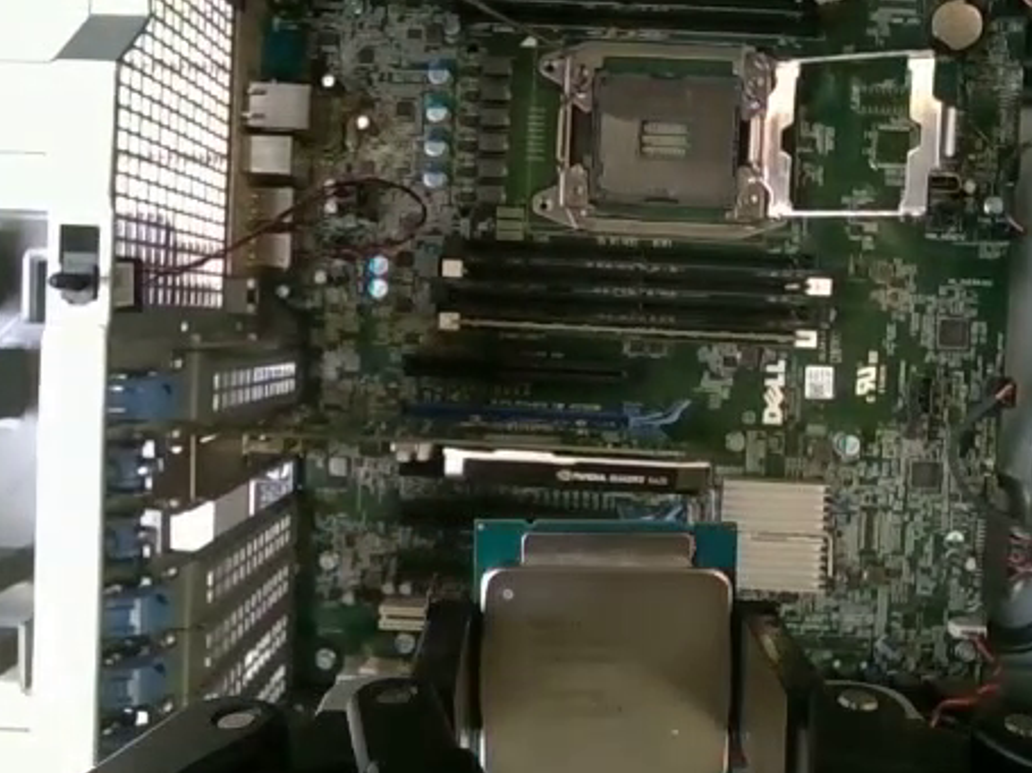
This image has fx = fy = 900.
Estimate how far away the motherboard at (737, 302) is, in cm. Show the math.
Physical span ~ 29.8 cm
Endpoints: (267, 297), (1004, 305)
Span in the image = sqrt((1004 - 267)**2 + (305 - 297)**2) = 737 px
Distance = focal length * physical span / span in the image = 900 * 29.8 / 737 = 36.4 cm
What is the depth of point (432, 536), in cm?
37.1
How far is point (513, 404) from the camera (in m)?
0.367
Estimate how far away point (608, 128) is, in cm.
36.1
